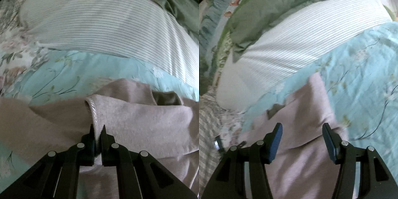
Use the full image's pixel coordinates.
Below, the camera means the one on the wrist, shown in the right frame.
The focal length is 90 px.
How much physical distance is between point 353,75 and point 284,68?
1.124 feet

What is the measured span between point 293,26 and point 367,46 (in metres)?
0.33

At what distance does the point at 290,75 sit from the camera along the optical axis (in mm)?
495

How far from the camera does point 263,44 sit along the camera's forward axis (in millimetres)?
388

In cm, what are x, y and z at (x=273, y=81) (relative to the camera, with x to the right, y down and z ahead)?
(-14.2, -10.1, 52.2)

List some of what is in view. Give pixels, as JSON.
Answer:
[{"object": "striped sheet", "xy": [200, 138]}]

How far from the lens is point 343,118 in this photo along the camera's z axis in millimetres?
199

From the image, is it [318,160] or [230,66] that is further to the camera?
[230,66]

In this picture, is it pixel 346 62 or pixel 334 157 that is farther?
pixel 346 62

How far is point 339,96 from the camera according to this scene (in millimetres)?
239

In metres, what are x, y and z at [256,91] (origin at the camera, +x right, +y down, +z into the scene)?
(-0.274, -0.050, 0.571)

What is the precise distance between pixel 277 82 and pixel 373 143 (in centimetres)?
51.7

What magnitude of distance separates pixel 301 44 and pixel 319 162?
1.498 ft

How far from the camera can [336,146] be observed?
0.07m

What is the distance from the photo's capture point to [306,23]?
331 mm

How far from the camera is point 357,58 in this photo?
0.827 ft

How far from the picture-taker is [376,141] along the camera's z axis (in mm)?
117

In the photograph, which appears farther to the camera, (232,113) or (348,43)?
(232,113)
